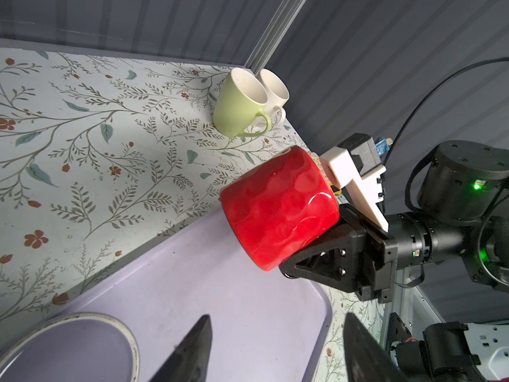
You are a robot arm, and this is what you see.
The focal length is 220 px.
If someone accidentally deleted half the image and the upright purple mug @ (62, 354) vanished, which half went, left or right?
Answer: left
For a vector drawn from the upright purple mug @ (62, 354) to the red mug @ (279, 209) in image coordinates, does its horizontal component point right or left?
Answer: right
